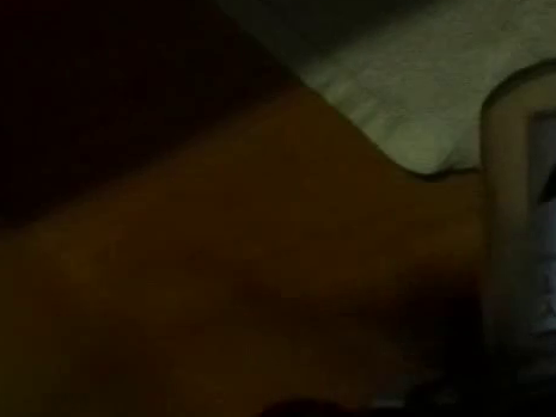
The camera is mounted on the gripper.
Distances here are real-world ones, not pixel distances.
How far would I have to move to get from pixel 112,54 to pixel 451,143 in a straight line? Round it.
About 0.14 m apart.

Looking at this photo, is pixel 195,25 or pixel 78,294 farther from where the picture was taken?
Looks like pixel 78,294.

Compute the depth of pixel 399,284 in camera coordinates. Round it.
About 0.43 m from the camera.

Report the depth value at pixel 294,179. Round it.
It's 0.40 m away.

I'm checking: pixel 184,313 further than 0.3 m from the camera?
yes

